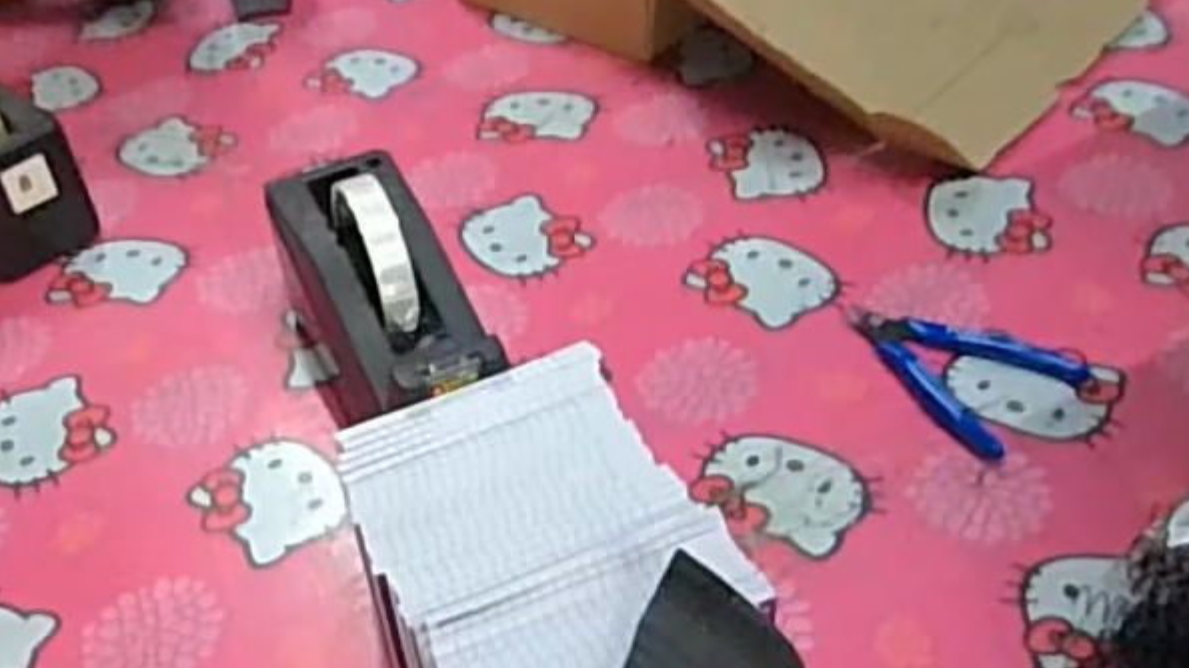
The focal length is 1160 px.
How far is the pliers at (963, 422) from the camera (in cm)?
63.0
